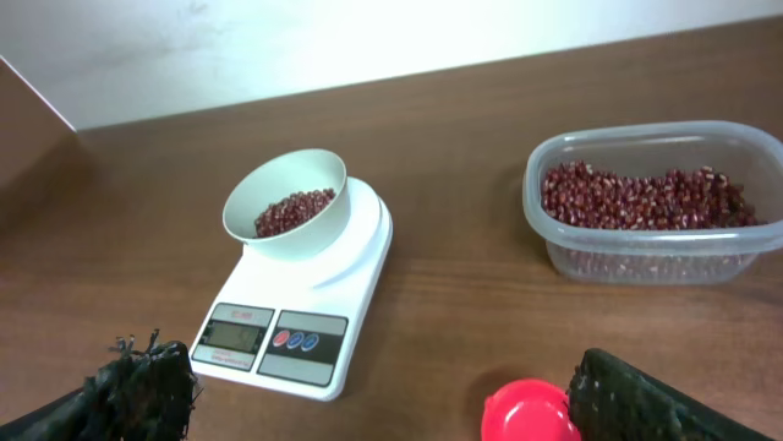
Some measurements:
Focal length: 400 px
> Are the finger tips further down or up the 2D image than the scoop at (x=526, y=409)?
In the 2D image, the finger tips appear further up.
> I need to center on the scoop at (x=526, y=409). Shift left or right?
The answer is right.
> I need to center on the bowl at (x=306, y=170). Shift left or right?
The answer is left.
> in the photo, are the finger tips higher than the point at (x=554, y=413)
Yes.
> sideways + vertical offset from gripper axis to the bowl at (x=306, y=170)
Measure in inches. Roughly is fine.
In the end effector's frame, pointing the fingers straight at the bowl at (x=306, y=170) calls for a shift of 3 inches to the left and 2 inches down.
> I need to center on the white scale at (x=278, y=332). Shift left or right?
The answer is left.
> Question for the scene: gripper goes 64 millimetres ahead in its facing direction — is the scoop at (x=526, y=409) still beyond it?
yes
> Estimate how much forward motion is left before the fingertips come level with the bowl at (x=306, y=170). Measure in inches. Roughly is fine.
The bowl at (x=306, y=170) is 13 inches ahead.
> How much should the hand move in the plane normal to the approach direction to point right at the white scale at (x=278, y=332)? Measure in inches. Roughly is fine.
The gripper should go 4 inches to the left and 6 inches down.
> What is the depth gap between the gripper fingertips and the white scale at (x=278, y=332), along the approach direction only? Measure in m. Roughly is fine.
It's 0.19 metres.
